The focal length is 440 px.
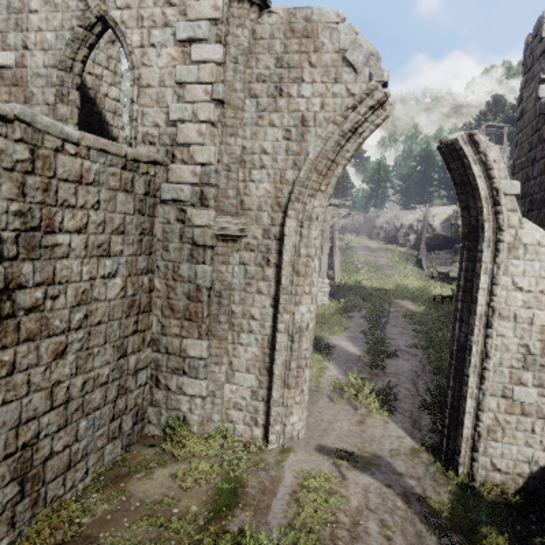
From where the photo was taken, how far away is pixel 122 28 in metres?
9.60

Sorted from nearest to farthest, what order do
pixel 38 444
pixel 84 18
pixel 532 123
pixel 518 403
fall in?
1. pixel 38 444
2. pixel 518 403
3. pixel 84 18
4. pixel 532 123

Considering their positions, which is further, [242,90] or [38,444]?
[242,90]

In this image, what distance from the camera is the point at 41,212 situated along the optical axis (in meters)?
6.72

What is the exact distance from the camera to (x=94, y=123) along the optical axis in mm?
13644

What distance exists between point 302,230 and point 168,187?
10.0ft

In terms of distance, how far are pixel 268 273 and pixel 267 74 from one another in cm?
424

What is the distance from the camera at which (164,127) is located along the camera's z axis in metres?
9.54

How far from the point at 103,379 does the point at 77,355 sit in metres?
0.95

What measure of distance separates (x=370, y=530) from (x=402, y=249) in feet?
126

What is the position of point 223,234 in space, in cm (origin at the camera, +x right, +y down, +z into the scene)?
(-105, -82, 944)

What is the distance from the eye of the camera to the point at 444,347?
16108 millimetres

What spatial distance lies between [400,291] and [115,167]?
18.5 m

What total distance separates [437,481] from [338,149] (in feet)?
22.6

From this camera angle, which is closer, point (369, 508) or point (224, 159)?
point (369, 508)

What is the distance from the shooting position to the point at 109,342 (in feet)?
28.1

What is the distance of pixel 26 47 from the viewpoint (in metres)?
10.5

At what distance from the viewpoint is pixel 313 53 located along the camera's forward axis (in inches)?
353

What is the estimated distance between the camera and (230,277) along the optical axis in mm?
9667

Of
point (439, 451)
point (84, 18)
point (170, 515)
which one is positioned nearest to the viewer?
point (170, 515)

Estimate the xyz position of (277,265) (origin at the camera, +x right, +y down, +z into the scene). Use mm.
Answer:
(128, -148, 9446)

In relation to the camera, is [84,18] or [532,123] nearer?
[84,18]

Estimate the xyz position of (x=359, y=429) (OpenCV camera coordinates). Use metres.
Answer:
(2.08, 3.72, 10.30)
